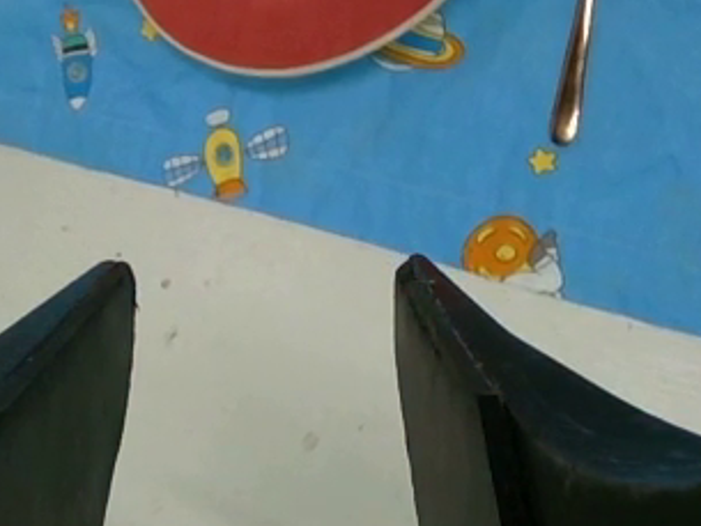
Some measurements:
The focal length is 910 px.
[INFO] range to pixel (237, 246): 45.3 cm
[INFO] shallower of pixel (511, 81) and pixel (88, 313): pixel (88, 313)
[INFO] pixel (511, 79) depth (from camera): 40.0 cm
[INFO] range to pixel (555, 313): 40.1 cm
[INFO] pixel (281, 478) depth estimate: 45.0 cm
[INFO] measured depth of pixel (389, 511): 43.2 cm
